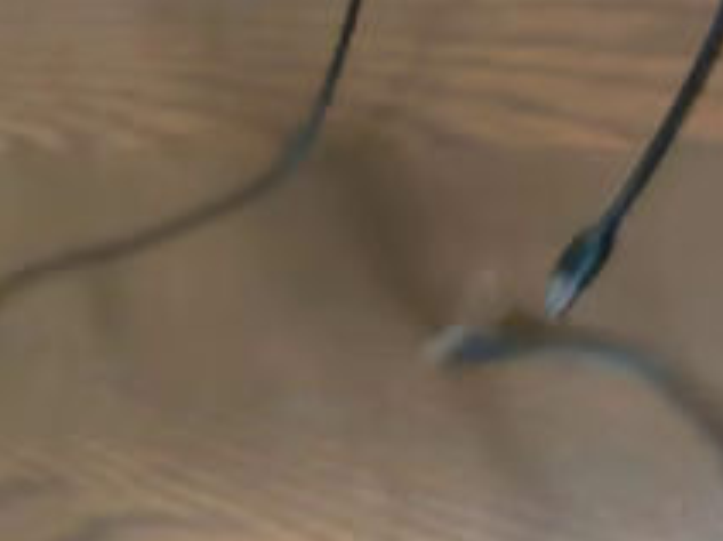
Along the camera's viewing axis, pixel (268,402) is 50.4 centimeters out.
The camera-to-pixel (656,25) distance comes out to 43.3 centimeters.
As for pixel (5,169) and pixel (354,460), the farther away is pixel (5,169).
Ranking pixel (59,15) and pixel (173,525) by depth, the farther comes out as pixel (59,15).
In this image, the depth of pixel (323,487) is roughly 47.4 centimeters.
